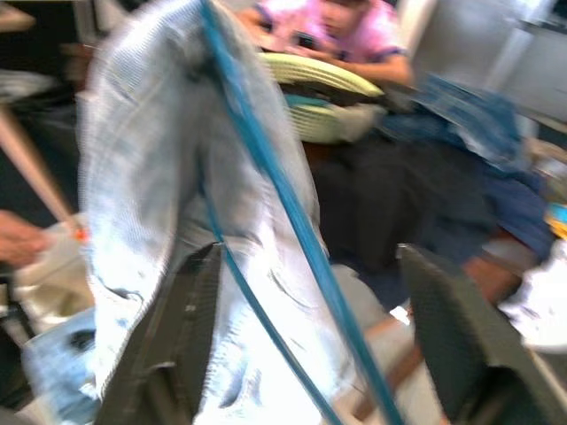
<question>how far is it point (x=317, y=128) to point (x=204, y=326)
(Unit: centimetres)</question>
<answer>They're about 57.9 centimetres apart.</answer>
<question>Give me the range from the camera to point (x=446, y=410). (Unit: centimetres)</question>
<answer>I'd say 7.8 centimetres.</answer>
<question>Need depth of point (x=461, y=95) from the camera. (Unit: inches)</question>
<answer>Roughly 22.5 inches from the viewpoint.</answer>
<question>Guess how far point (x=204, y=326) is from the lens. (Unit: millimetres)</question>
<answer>Depth: 79 millimetres.</answer>
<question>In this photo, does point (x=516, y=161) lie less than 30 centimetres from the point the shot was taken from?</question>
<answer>nope</answer>
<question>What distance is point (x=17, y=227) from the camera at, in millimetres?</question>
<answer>That's 528 millimetres.</answer>
